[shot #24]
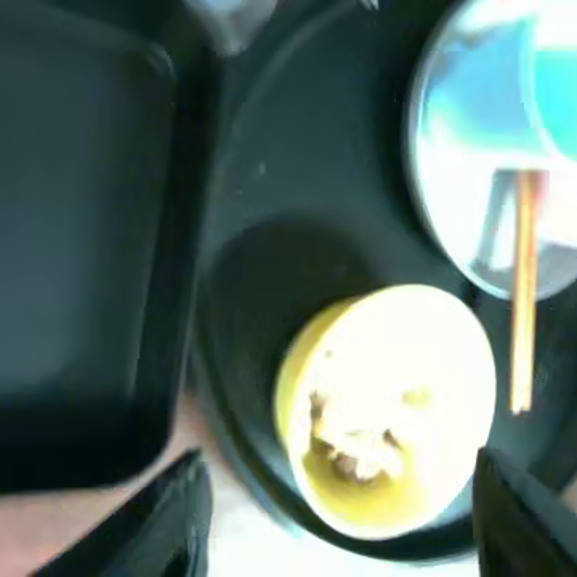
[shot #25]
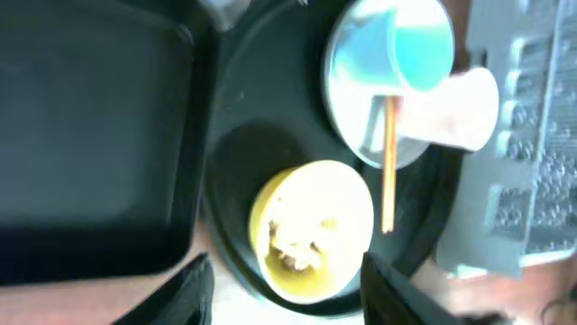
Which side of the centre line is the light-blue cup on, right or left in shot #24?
Right
